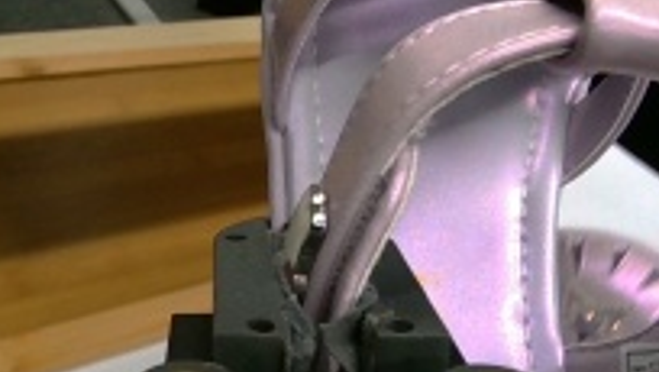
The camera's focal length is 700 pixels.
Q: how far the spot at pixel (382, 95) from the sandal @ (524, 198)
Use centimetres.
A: Close to 9 centimetres.
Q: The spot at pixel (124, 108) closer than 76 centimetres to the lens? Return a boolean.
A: true
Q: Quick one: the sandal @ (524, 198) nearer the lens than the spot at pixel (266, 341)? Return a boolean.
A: false
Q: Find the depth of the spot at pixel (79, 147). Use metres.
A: Maybe 0.40 metres.
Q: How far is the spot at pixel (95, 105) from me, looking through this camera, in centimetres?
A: The spot at pixel (95, 105) sits about 43 centimetres away.
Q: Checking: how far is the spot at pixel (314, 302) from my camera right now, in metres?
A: Looks like 0.09 metres.
